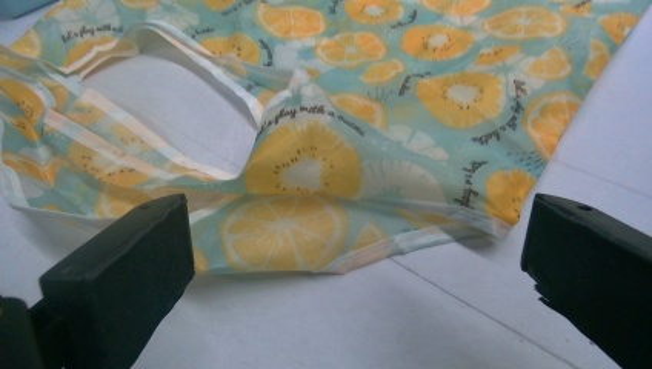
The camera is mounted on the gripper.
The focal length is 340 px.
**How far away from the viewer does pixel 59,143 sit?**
172 mm.

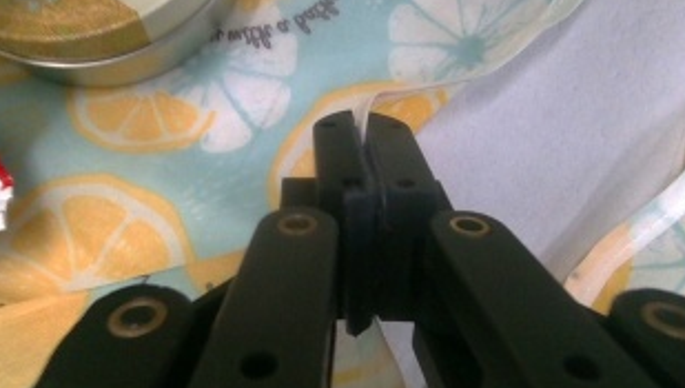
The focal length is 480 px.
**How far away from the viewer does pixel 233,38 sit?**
115 mm.

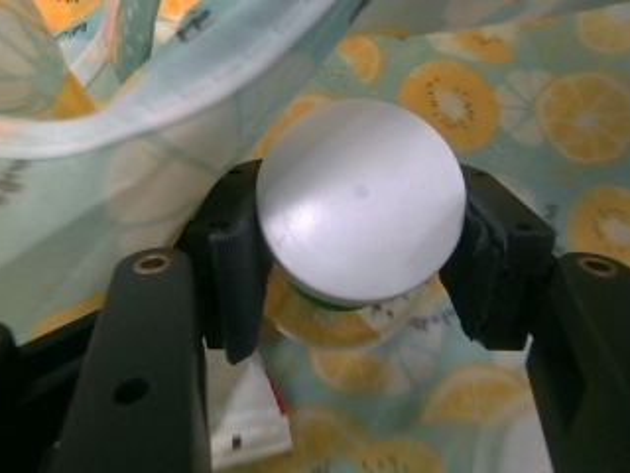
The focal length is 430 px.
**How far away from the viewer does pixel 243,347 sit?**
85 mm.

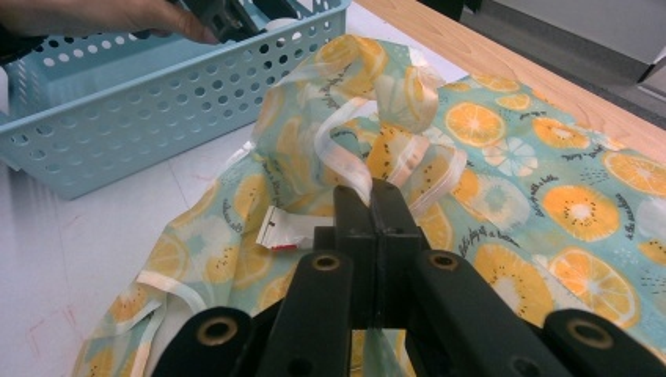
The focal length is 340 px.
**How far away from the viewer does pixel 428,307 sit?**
64 mm.

